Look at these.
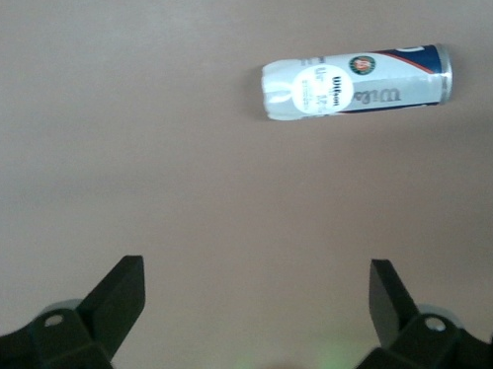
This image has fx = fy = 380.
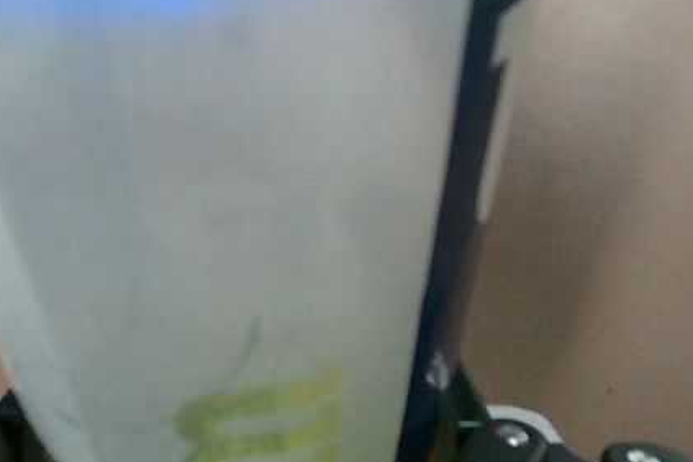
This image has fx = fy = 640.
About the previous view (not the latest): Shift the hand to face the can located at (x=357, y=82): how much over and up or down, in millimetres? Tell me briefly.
I'd say 96 mm right and 100 mm up.
